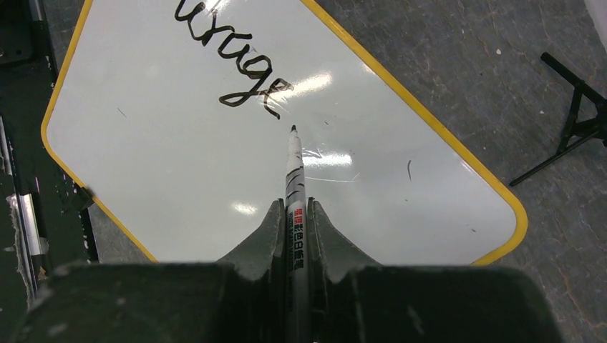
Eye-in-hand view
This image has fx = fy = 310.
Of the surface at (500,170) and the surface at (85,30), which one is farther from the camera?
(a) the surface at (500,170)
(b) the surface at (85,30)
(a) the surface at (500,170)
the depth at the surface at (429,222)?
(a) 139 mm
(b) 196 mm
(b) 196 mm
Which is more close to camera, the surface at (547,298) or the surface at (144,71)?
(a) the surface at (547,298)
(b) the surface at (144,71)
(b) the surface at (144,71)
